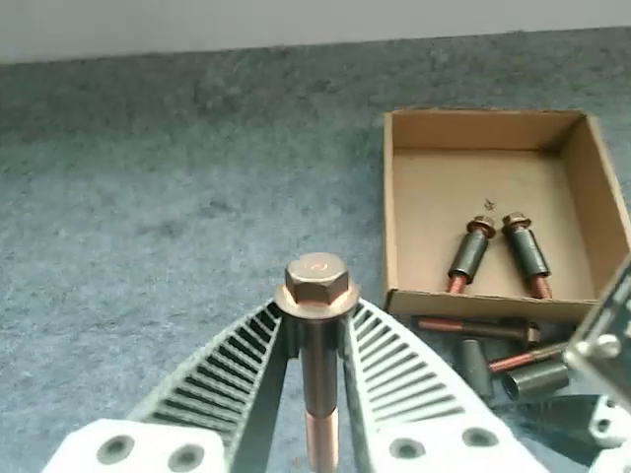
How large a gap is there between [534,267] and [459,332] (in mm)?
67

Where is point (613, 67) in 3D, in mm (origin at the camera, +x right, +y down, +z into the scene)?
(285, -162, 425)

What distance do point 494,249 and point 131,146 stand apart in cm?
31.4

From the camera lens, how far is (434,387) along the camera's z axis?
0.286ft

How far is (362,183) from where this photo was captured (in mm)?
361

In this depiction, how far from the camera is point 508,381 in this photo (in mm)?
265

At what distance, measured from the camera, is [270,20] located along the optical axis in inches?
17.40

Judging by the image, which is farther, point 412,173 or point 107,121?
point 107,121

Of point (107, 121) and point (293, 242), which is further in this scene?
point (107, 121)

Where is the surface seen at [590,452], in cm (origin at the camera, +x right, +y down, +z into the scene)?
(10.1, 8.0, 16.4)

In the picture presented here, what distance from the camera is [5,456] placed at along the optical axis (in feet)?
0.857

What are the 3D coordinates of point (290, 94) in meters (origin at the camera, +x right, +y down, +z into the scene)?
(-0.025, -0.135, 0.423)

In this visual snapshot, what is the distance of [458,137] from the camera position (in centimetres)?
36.1

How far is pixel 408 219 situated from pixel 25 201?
1.022 ft

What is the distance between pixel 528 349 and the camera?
27.9 centimetres

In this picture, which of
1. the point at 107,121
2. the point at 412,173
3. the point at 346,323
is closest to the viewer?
the point at 346,323

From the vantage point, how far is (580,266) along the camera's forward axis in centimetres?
31.1

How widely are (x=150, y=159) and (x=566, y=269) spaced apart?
0.338 m

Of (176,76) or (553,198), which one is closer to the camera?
(553,198)

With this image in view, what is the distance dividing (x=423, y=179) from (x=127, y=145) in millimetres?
259

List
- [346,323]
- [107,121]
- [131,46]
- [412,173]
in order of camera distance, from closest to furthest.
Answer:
[346,323]
[412,173]
[107,121]
[131,46]

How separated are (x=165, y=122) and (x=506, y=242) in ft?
1.016

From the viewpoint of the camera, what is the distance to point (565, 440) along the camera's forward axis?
0.174m
